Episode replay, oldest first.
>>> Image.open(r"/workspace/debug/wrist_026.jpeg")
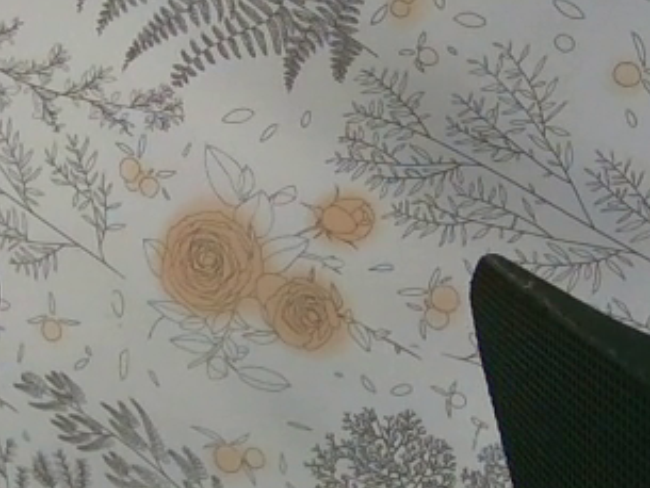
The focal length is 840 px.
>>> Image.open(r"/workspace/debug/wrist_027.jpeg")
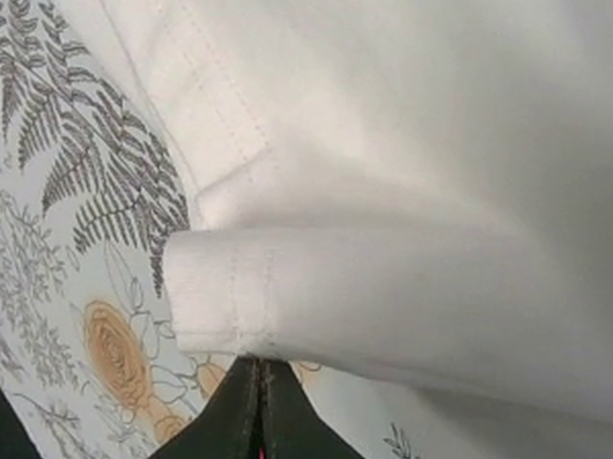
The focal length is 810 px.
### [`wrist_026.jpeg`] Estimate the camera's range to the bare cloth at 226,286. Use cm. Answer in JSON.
{"value_cm": 32}

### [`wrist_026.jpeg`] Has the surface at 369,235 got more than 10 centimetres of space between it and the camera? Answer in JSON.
{"value": true}

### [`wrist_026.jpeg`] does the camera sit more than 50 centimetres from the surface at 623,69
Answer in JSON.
{"value": false}

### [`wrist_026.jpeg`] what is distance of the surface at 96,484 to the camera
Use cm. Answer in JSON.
{"value_cm": 35}

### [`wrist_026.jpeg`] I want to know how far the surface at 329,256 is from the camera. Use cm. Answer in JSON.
{"value_cm": 31}

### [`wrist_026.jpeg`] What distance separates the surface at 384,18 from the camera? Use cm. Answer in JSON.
{"value_cm": 30}

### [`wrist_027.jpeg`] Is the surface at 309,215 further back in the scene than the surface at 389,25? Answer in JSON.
{"value": true}

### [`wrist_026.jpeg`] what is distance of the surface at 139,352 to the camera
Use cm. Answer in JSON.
{"value_cm": 34}

